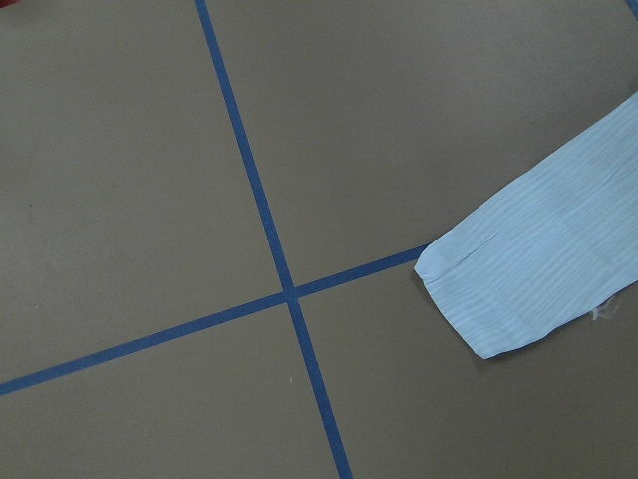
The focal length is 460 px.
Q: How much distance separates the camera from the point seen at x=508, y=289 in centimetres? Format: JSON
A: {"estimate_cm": 38.6}
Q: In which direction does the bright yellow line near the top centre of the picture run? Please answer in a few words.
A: The line is blue, not yellow; it runs downward, slanting to the right.
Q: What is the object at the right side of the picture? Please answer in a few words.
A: A piece of pale blue fabric.
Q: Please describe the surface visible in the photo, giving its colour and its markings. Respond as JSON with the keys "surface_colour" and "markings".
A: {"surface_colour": "greyish brown", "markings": "dark blue crossing lines"}
